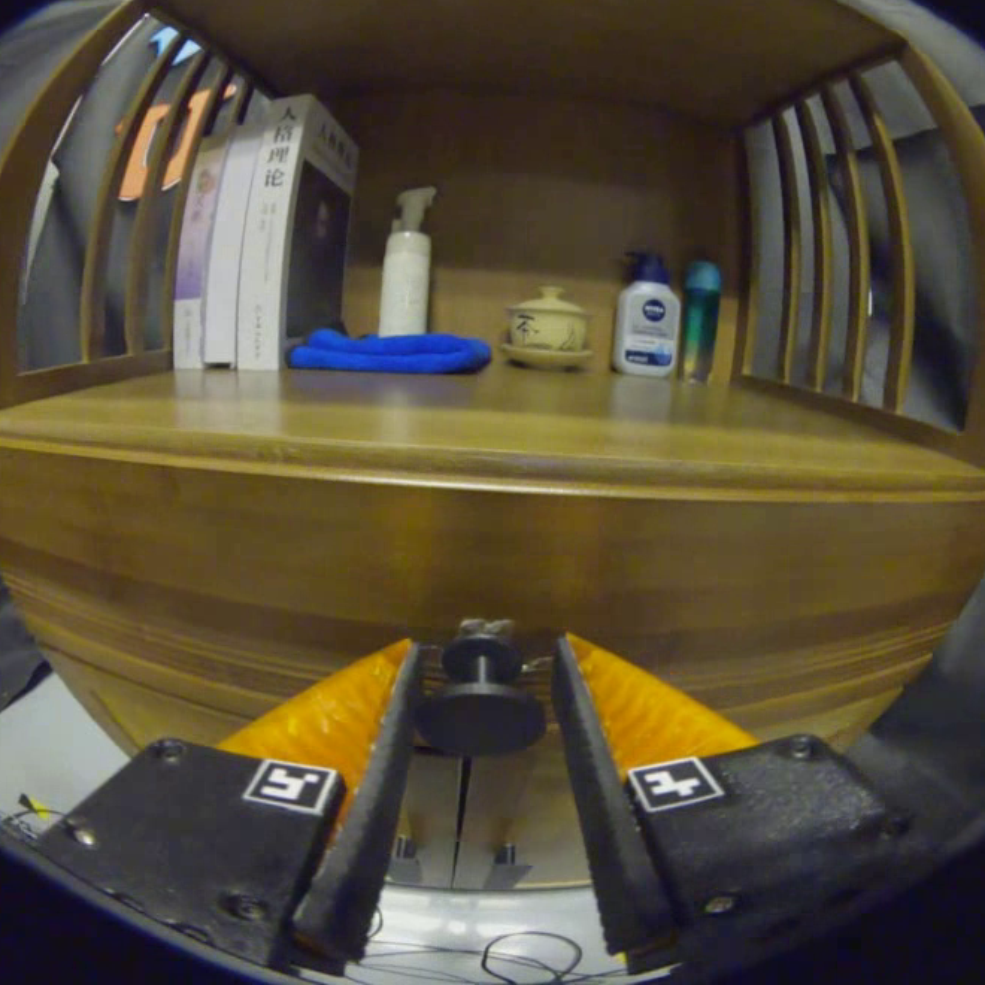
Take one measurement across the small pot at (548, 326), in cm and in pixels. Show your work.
Physical span: about 6.8 cm
Opposite edges: (509, 318), (588, 318)
Apparent span = 588 - 509 = 79 px
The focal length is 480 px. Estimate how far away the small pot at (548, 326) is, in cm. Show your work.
Depth = focal length * physical span / apparent span = 480 * 6.8 / 79 = 41.3 cm
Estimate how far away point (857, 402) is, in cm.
27.9
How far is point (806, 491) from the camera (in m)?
0.136
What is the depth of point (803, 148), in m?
0.267
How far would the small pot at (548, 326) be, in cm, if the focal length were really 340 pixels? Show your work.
Depth = focal length * physical span / apparent span = 340 * 6.8 / 79 = 29.3 cm
